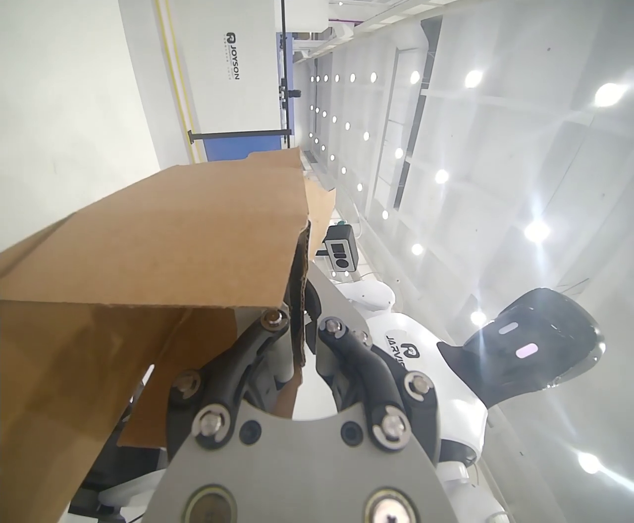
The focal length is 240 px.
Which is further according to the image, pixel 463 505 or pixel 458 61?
pixel 458 61

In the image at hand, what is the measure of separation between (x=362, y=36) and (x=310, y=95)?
2.173 metres

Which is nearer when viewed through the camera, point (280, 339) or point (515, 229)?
point (280, 339)

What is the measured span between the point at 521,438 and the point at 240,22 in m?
7.278

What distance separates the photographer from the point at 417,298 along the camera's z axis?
17.695 feet

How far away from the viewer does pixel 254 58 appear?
7.660 ft

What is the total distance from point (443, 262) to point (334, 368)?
5.559 metres

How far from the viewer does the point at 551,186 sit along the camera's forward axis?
324.5cm

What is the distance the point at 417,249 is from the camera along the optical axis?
5466 mm

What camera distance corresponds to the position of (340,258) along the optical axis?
32.2 cm

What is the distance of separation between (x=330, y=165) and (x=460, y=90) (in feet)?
13.948

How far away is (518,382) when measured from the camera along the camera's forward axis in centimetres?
41.8

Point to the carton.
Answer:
[173, 238]

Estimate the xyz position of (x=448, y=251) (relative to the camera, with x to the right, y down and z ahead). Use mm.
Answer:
(3035, -302, 4889)

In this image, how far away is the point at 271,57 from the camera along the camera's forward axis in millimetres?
2345

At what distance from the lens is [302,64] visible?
679.5cm

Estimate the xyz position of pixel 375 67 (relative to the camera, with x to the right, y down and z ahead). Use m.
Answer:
(1.721, -4.746, 5.415)

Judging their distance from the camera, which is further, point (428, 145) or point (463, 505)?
point (428, 145)
